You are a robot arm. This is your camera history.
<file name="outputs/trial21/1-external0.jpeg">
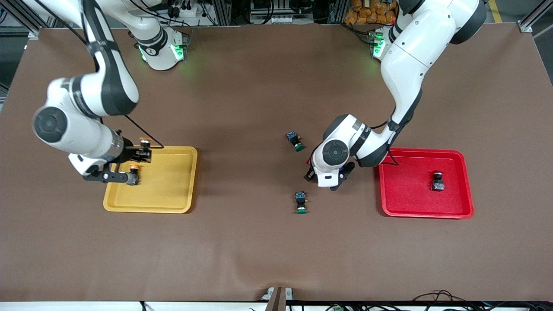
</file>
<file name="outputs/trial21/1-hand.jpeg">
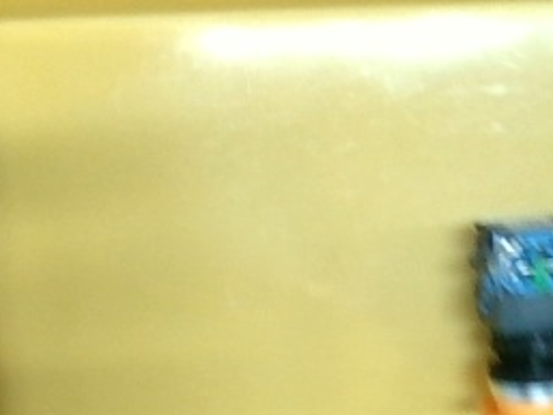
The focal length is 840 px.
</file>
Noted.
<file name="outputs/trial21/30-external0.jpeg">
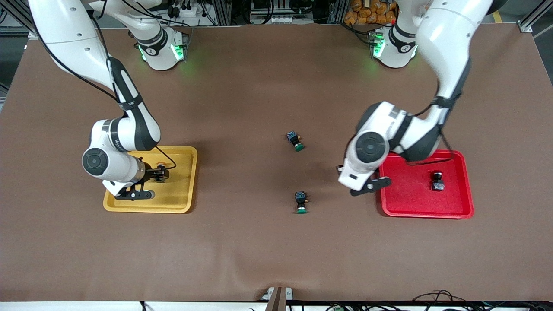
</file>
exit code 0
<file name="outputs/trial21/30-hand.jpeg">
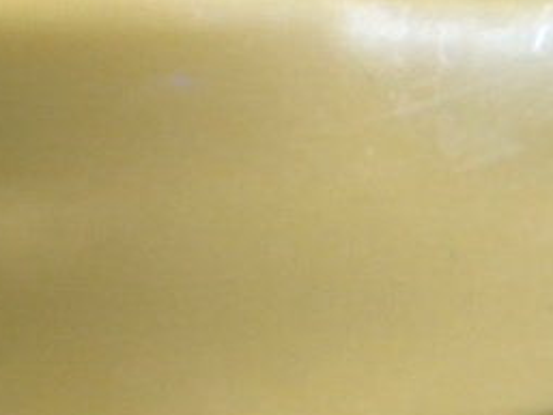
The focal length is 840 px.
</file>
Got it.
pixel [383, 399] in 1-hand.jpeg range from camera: 0.35m
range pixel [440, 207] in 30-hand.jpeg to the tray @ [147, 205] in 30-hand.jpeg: 0.06m
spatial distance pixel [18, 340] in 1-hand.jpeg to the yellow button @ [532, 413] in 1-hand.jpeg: 0.21m
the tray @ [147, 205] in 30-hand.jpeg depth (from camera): 0.16m
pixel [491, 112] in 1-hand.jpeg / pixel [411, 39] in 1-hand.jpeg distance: 0.04m
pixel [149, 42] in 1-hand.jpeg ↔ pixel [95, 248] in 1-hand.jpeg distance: 0.08m
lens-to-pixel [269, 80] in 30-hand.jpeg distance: 0.16m
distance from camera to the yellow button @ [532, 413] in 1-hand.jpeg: 0.32m
